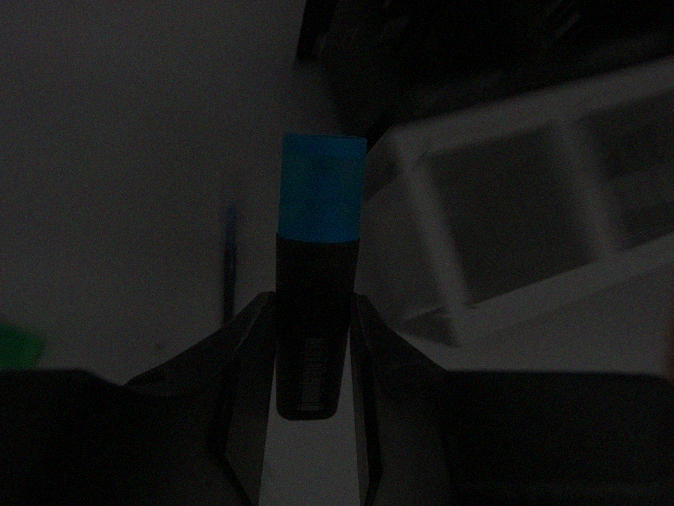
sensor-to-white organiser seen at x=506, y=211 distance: 26.5cm
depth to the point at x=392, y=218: 25.1cm
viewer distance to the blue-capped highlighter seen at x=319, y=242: 12.7cm
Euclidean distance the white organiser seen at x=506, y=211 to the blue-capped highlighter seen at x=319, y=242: 18.3cm
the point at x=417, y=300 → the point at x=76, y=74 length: 28.2cm
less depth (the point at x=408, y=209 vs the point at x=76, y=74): the point at x=408, y=209
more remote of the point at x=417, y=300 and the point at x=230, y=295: the point at x=230, y=295
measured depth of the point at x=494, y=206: 27.5cm
